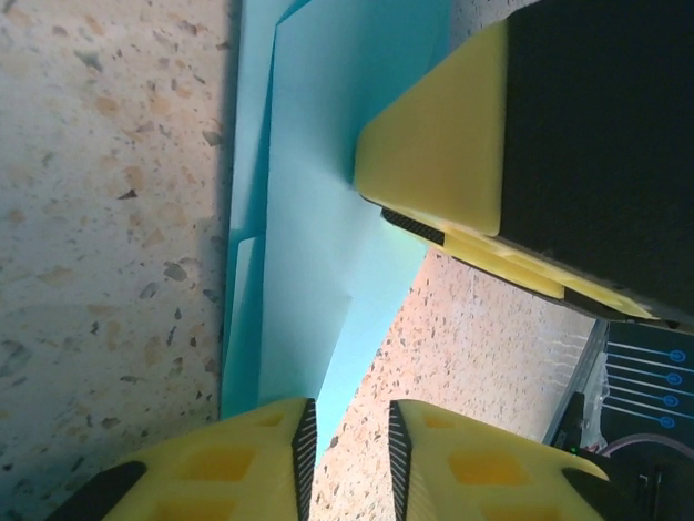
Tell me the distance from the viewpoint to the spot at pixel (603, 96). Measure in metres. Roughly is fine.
0.06 metres
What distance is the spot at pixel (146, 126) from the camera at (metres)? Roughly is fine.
0.07 metres
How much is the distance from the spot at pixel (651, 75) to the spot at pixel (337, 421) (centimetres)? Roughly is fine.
11 centimetres
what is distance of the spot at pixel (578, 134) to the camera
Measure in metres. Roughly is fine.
0.06 metres
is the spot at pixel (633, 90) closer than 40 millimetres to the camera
Nope
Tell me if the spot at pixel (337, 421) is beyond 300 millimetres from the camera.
Nope
